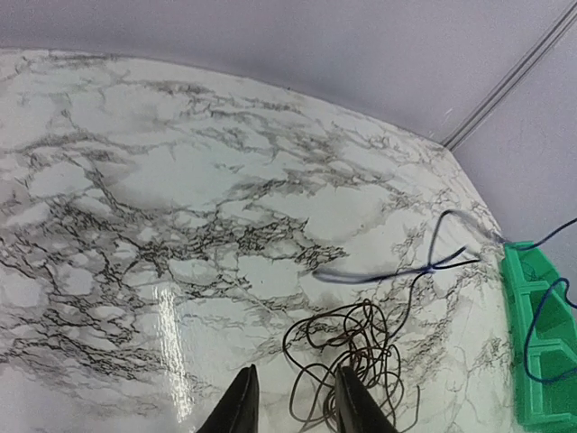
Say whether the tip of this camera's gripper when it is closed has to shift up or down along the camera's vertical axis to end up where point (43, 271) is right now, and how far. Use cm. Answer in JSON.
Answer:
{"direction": "up", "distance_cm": 1.9}

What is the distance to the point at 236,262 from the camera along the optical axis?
0.251 meters

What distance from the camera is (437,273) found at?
0.383 m

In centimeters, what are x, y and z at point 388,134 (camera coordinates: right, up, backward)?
(19.1, 17.8, -58.2)

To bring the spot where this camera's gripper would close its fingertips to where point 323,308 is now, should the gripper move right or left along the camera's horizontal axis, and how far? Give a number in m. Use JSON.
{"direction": "right", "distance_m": 0.025}

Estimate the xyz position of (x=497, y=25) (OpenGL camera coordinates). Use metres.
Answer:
(0.453, 0.439, -0.475)

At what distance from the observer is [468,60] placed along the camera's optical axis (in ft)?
1.826

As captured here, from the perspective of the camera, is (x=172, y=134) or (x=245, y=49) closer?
(x=172, y=134)

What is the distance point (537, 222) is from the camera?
595mm

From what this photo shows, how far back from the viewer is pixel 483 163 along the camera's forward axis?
731mm

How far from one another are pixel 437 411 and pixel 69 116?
19.23 inches

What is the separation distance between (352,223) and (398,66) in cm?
39.3

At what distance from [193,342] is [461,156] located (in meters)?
0.864

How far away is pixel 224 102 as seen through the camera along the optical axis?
379 millimetres

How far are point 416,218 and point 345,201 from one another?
14.1cm

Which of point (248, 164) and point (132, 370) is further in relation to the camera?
point (248, 164)

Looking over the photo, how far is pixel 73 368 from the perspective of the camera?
14.3cm

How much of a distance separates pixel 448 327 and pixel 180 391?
313mm

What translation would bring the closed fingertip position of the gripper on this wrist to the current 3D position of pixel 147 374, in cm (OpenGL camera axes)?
(-9.7, -4.6, -7.3)

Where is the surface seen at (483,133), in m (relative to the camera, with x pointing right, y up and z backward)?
(0.538, 0.254, -0.724)

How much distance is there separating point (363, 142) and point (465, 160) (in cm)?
47.6

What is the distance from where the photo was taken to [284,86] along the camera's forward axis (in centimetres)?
50.8

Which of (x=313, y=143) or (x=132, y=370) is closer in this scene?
(x=132, y=370)

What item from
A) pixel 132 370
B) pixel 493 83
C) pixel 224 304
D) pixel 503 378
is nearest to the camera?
pixel 132 370

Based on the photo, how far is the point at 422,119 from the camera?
0.696 m

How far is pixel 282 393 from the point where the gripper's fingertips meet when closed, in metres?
0.131

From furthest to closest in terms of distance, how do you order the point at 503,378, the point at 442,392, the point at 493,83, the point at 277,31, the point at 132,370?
the point at 493,83 > the point at 277,31 > the point at 503,378 > the point at 442,392 > the point at 132,370
